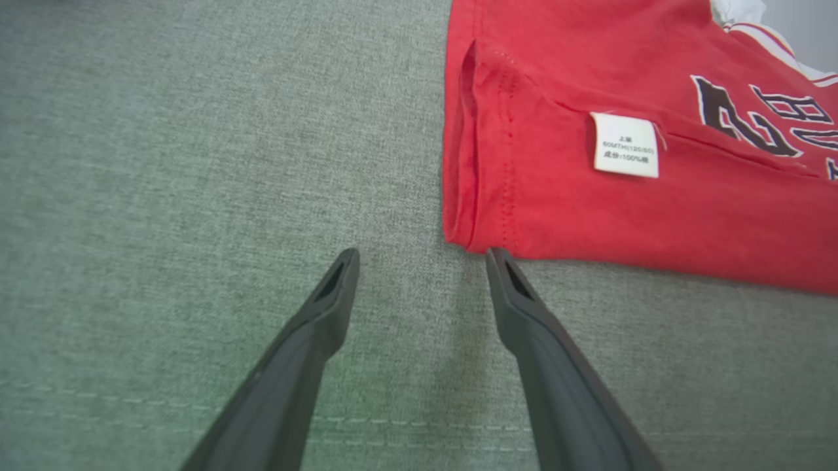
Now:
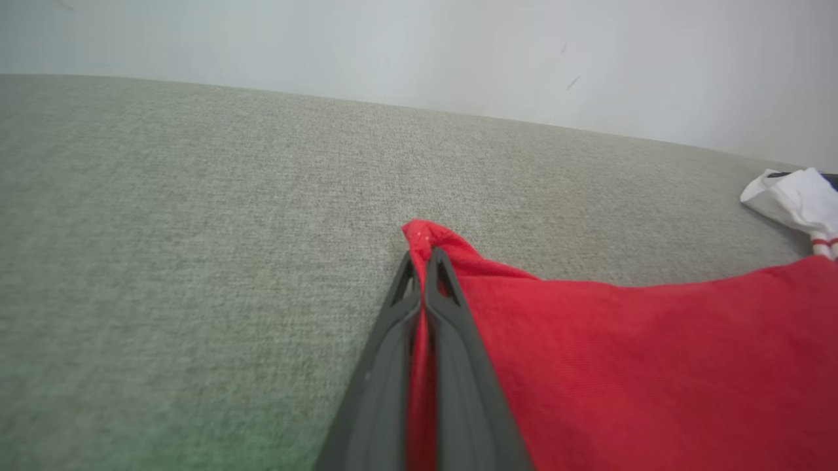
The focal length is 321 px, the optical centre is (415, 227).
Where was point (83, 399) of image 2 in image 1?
out of view
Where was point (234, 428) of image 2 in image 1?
out of view
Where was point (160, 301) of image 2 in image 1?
out of view
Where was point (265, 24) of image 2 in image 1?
out of view
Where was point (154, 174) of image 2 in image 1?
out of view
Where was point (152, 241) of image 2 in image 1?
out of view
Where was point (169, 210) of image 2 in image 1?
out of view
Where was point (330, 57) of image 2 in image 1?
out of view
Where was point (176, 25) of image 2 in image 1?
out of view
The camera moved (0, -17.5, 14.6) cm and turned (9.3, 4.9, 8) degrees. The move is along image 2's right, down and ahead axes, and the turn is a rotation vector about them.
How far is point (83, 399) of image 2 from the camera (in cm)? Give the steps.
In image 1: out of view, so can't triangulate
Depth: about 6.8 cm
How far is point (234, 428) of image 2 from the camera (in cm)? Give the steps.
In image 1: out of view, so can't triangulate
Depth: about 7.0 cm
